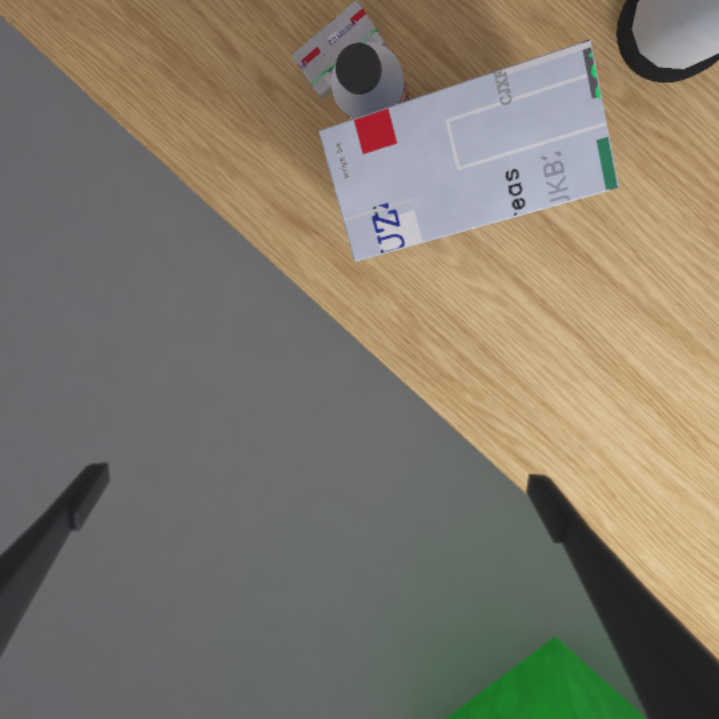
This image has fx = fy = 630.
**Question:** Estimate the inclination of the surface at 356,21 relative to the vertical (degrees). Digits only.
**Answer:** 90

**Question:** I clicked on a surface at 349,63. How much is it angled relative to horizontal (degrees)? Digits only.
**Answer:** 0

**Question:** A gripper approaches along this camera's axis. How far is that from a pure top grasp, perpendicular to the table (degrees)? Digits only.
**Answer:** 16

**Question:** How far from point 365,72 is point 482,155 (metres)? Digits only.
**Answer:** 0.11

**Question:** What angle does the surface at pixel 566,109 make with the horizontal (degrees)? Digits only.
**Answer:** 0

